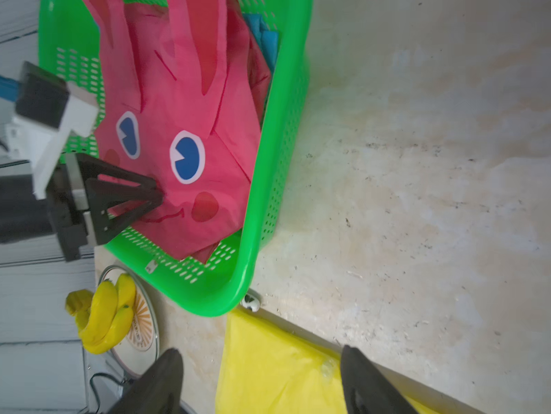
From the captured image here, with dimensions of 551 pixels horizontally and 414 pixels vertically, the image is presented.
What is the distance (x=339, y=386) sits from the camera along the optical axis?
0.712 ft

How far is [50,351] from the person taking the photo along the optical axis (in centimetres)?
48.2

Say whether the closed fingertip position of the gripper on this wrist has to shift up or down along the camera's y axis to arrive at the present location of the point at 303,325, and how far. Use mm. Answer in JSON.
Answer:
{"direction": "down", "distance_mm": 67}

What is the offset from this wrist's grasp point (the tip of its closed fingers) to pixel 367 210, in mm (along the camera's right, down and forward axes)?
(86, -52, 118)

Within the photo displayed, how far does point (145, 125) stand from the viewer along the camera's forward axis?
27.3 cm

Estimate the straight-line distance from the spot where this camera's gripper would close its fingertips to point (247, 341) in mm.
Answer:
201

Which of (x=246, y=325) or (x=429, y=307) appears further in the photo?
(x=246, y=325)

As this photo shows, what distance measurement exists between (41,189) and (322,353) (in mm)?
287

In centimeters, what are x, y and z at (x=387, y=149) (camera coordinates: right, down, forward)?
(9.2, -4.3, 19.9)

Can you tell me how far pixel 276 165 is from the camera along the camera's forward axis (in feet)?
0.50

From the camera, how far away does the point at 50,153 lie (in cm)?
17.1

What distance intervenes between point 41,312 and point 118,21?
0.56 m

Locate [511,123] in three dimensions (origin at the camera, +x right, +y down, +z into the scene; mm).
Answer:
(155, -51, 164)

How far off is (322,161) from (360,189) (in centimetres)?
4.3

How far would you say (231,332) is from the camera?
0.28 m

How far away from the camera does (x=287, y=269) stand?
255mm

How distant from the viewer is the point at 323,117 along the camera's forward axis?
22.2cm

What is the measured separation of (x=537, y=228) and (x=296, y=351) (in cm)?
21.2

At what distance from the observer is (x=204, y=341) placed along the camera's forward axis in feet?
1.09

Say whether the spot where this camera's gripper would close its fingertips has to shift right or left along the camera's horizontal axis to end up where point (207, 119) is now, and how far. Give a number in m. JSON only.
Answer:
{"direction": "left", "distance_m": 0.064}

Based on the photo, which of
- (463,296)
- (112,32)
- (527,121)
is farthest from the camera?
(112,32)

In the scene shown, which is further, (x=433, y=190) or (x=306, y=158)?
(x=306, y=158)

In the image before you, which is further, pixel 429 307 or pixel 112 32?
pixel 112 32

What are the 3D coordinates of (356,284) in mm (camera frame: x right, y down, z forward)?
(76, 69, 221)

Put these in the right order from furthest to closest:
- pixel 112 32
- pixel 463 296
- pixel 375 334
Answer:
pixel 112 32 → pixel 375 334 → pixel 463 296

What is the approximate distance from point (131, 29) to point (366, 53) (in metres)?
0.25

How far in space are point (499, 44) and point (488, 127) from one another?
48mm
